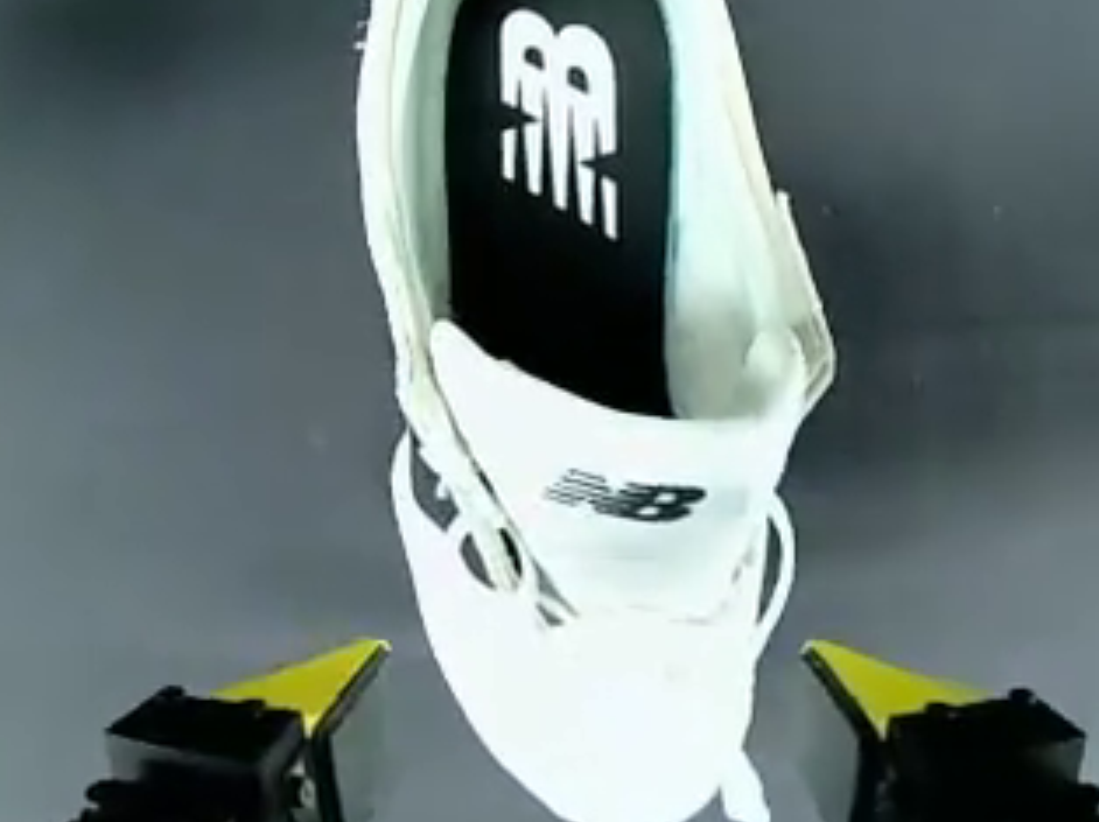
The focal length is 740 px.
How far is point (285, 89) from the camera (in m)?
0.207
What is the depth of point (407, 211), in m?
0.145
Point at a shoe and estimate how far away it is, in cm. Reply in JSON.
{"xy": [610, 344], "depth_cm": 18.9}
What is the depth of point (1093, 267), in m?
0.234
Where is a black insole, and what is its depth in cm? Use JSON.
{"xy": [558, 64], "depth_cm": 17.2}
